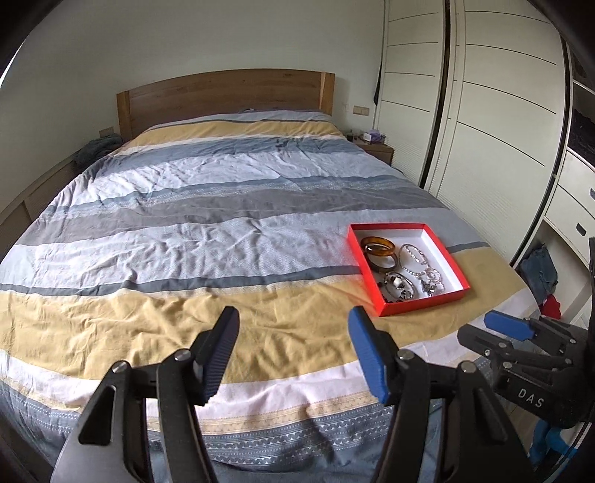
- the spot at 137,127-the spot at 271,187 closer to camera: the spot at 271,187
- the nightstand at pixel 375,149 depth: 5.6 feet
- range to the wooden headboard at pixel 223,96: 4.7 feet
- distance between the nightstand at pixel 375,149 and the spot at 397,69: 2.7 feet
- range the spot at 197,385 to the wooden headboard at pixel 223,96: 6.4 feet
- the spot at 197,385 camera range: 0.2 feet
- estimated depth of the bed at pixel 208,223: 1.7 feet
